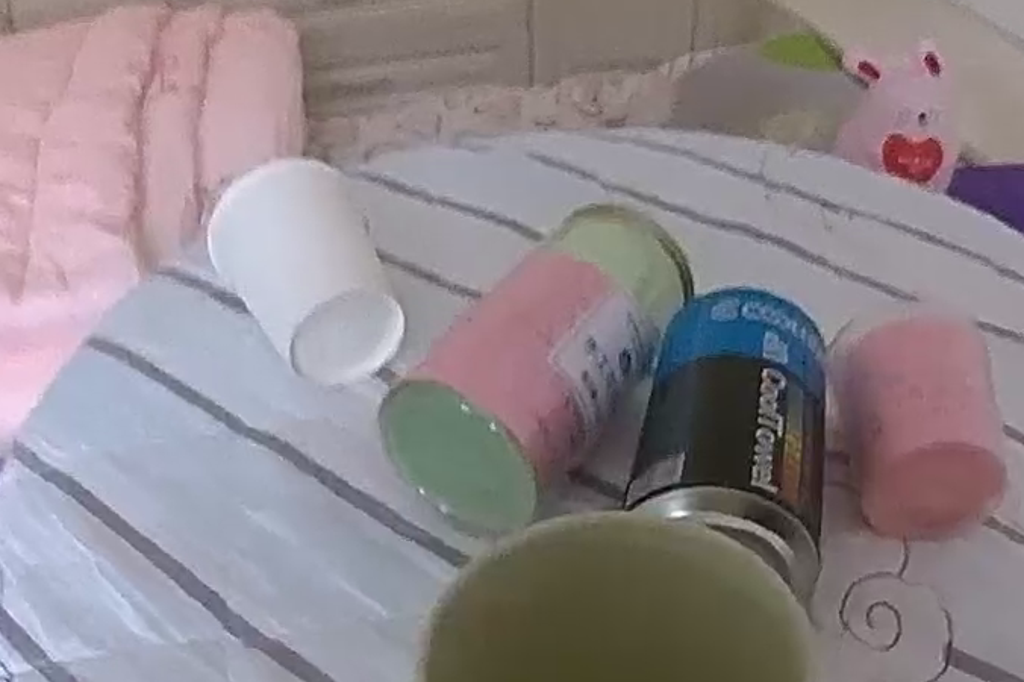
Prompt: Viewed in portrait after a clockwise quarter-turn, does the white paper cup at (287, 234) lie toward the bottom or top?
Response: top

Prompt: Cutting away the image from the top down, is the small pink cup at (918, 399) gone before the white paper cup at (287, 234)?
Response: no

Prompt: Imagine looking back at the camera from the far side of the scene. Would the small pink cup at (918, 399) be on your left or right compared to the white paper cup at (287, 234)?
Response: left

